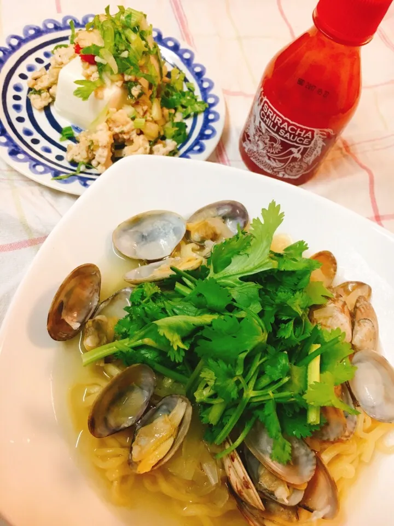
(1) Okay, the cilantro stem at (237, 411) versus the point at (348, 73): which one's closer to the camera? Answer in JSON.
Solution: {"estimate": "cilantro stem at (237, 411)"}
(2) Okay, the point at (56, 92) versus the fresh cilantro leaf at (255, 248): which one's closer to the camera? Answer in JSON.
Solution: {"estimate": "fresh cilantro leaf at (255, 248)"}
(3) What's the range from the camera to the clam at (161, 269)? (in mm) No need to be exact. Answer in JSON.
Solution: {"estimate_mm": 294}
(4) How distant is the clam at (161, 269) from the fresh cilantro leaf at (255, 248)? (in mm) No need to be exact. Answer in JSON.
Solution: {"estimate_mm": 46}
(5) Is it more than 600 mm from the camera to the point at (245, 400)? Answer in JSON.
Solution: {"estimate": false}
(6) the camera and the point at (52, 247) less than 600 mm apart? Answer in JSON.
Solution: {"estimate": true}
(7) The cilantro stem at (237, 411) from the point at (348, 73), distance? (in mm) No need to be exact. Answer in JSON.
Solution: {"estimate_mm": 199}
